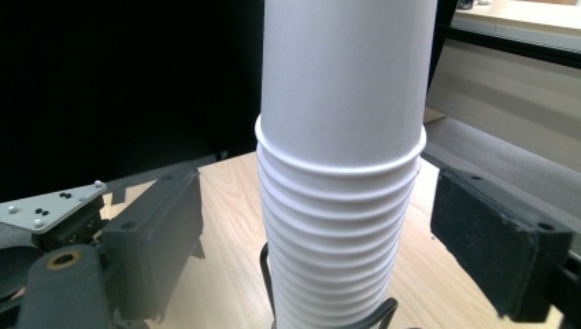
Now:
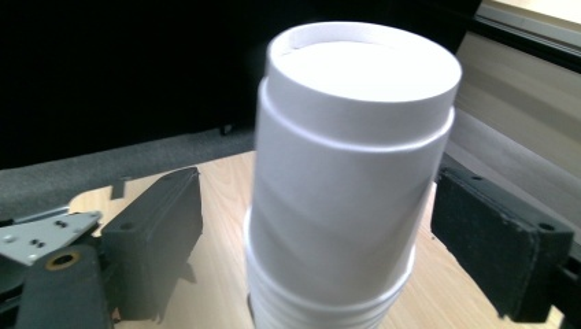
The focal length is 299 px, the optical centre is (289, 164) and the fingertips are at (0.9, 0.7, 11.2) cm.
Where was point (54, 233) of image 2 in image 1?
[59, 203]
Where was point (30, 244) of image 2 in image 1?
[35, 213]
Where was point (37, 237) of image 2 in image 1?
[42, 207]
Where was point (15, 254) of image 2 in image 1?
[19, 222]
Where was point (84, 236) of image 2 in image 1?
[88, 207]
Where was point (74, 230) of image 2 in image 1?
[79, 200]
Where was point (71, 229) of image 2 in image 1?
[77, 199]
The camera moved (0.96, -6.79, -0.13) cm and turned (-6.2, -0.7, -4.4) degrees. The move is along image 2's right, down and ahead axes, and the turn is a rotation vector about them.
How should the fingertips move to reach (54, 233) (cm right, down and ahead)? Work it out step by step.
In image 1: (59, 203)
Lens distortion: small
Corrected for the turn = (59, 203) rotated by (6.2, 0.7, 4.4) degrees = (65, 153)
Shift in y = 153 - 233 = -80 px
Pixels from centre = 153 - 164 = -11 px
Depth = (focal length * move down - pixels from centre * move ahead) / shift = (299 * (-6.79) - (-11) * (-0.13)) / (-80) = (-2030.21 - 1.43) / (-80) = -2031.64 / (-80) = 25.4 cm
Right of the camera: about -20.3 cm
Down from the camera: about 6.0 cm
From the fingertips = (right, down, depth) - fingertips = (-20.3, 6.0, 25.4) - (0.9, 0.7, 11.2) = (-21.2, 5.3, 14.2) cm
Between the fingers? no
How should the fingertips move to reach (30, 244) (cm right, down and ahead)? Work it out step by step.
In image 1: (35, 213)
Lens distortion: small
Corrected for the turn = (35, 213) rotated by (6.2, 0.7, 4.4) degrees = (42, 161)
Shift in y = 161 - 244 = -83 px
Pixels from centre = 161 - 164 = -3 px
Depth = (focal length * move down - pixels from centre * move ahead) / shift = (299 * (-6.79) - (-3) * (-0.13)) / (-83) = (-2030.21 - 0.39) / (-83) = -2030.6 / (-83) = 24.5 cm
Right of the camera: about -21.5 cm
Down from the camera: about 6.7 cm
From the fingertips = (right, down, depth) - fingertips = (-21.5, 6.7, 24.5) - (0.9, 0.7, 11.2) = (-22.4, 6.0, 13.3) cm
Between the fingers? no
